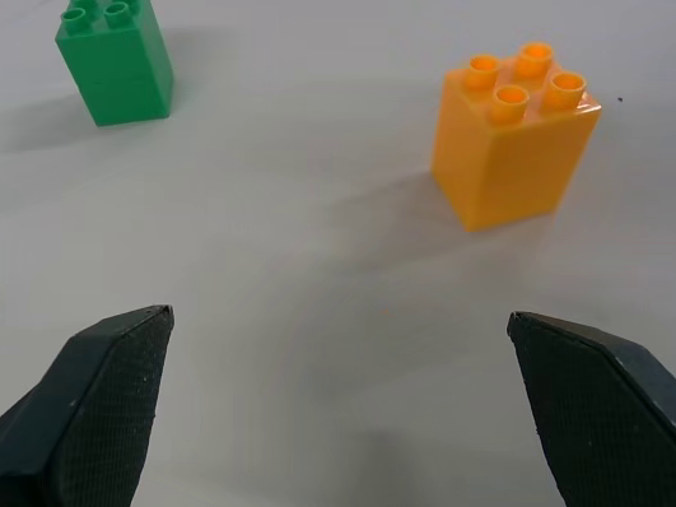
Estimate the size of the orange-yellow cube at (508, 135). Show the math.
Physical size ≈ 5.3 cm
Opposite edges: (432, 155), (600, 113)
Apparent size = √((600 − 432)² + (155 − 113)²) = 173 px
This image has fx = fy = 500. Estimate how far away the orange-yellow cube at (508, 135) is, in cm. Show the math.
Depth = focal length × physical size ÷ apparent size = 500 × 5.3 ÷ 173 = 15.3 cm
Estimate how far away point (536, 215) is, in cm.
17.0
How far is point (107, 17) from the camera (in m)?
0.189
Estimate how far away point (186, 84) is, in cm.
23.8
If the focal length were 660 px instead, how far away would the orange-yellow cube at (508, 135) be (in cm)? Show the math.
Depth = focal length × physical size ÷ apparent size = 660 × 5.3 ÷ 173 = 20.2 cm
